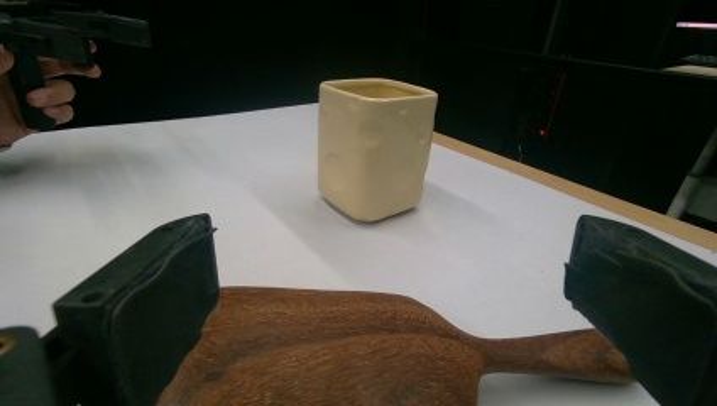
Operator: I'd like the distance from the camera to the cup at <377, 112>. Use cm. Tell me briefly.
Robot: I'd estimate 27.3cm.
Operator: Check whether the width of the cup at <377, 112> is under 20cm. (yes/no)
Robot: yes
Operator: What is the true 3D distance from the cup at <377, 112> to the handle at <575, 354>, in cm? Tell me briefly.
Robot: It's about 19.4cm.
